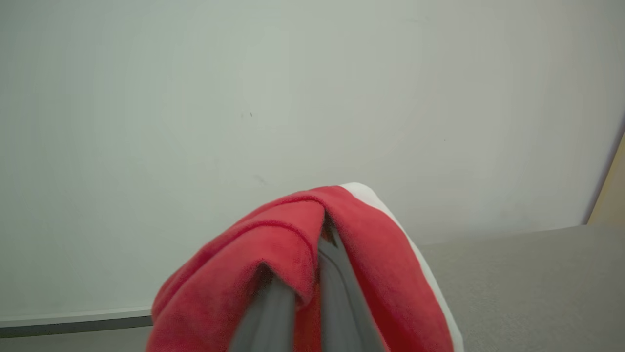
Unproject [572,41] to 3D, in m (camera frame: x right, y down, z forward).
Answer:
(0.738, -0.433, 0.626)

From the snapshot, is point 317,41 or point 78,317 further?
point 78,317

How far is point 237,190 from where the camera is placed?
0.597 meters

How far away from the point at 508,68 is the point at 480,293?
2.046ft

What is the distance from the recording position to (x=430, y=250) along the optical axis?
453 millimetres

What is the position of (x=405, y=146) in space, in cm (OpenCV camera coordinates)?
(25.2, -12.9, 64.6)

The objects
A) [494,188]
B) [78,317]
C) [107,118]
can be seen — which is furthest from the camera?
[494,188]

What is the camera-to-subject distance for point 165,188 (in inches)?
22.05

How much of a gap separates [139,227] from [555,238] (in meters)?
0.920

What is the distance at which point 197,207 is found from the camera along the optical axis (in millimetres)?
590

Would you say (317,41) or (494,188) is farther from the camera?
(494,188)

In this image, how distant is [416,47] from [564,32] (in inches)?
18.27

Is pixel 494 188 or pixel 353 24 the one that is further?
pixel 494 188

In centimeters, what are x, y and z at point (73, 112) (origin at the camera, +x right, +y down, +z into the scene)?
(-49.2, -16.8, 47.2)

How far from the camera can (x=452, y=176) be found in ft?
2.316

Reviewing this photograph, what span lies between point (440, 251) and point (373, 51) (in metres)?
0.459

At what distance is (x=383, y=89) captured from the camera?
58.2 centimetres

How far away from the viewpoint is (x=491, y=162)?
2.349ft

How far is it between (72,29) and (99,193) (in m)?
0.333

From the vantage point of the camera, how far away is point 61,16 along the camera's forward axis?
0.414m

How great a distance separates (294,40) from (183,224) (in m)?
0.502

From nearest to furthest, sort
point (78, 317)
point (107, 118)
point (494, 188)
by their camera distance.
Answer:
point (107, 118) < point (78, 317) < point (494, 188)

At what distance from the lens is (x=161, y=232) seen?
592mm
